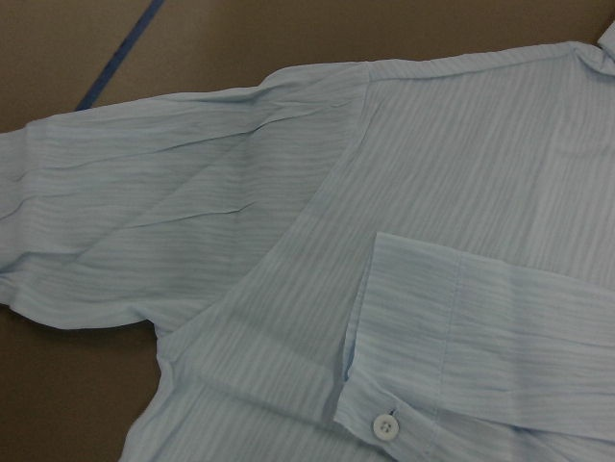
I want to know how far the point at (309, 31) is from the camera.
It's 32.9 cm away.
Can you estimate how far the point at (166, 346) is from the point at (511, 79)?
Estimated: 27.6 cm.
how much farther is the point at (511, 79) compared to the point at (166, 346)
Roughly 4.2 cm farther from the camera.
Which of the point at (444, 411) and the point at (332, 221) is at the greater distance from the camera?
It would be the point at (332, 221).
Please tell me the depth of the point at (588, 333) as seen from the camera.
About 23.3 cm.
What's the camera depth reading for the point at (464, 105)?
It's roughly 29.2 cm from the lens.
